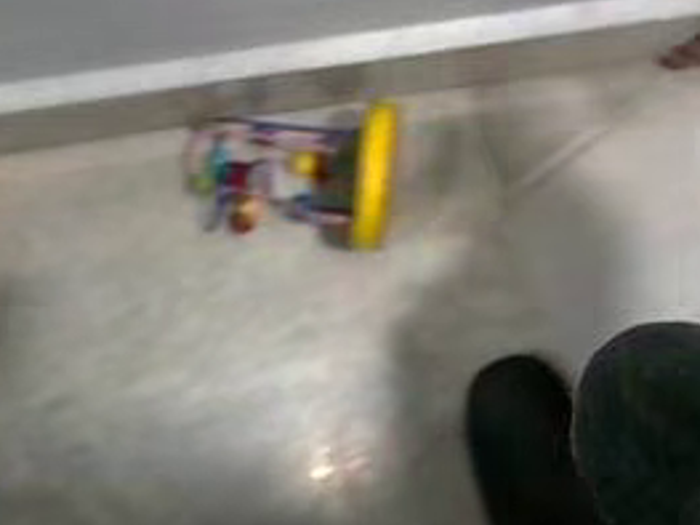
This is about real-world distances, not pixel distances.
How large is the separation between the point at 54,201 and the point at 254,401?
17.6cm

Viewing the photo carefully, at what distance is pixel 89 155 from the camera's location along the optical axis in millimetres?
669

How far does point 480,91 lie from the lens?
721 mm

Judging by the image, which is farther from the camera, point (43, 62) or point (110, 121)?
point (110, 121)

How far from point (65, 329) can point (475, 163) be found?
28.0 cm

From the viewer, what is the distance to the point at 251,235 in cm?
68.1

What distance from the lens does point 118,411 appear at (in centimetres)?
65.1

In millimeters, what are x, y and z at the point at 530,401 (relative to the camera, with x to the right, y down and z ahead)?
(103, 81, 660)

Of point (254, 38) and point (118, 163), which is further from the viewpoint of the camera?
point (118, 163)

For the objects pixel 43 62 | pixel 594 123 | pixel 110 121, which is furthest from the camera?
pixel 594 123

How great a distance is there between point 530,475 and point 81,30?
345 mm

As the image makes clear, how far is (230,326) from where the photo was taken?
26.40 inches

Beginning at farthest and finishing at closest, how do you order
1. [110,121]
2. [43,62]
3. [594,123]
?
[594,123], [110,121], [43,62]

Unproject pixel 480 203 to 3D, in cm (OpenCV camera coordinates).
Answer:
(8.0, -3.7, 71.0)

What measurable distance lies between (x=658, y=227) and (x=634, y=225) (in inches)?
0.61

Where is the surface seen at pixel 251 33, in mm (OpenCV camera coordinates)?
(-53, -122, 577)

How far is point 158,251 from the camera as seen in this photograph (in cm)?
66.9

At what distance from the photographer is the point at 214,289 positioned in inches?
26.46

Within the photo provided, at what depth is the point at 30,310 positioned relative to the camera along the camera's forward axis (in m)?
0.651

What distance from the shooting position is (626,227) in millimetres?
725

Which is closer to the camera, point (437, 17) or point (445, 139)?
point (437, 17)

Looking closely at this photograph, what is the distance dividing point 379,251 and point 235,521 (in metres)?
0.188

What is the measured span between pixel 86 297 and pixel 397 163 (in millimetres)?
214
